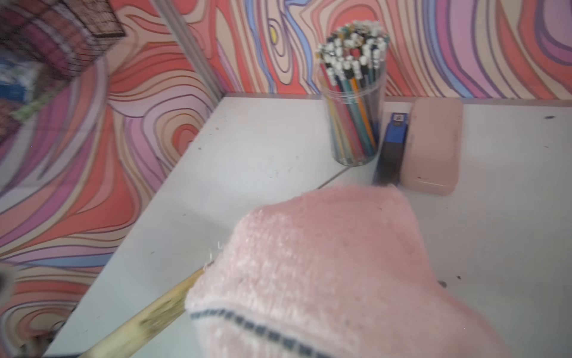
Looking through the camera, the spot at pixel column 458, row 159 is about twenty-eight centimetres away.
As the crow flies, the spot at pixel column 286, row 33 to the spot at pixel column 235, row 83 is twenty-five centimetres.
The spot at pixel column 91, row 98 appears at a camera distance of forty-four centimetres.
Of the spot at pixel column 235, row 83 and the spot at pixel column 418, row 204, the one sitting further away is the spot at pixel column 235, row 83.
Of the spot at pixel column 295, row 128 and the spot at pixel column 285, row 93, the one farther from the camera is the spot at pixel column 285, row 93.
The z-distance from the camera to the spot at pixel column 286, row 33 is forty-five centimetres.
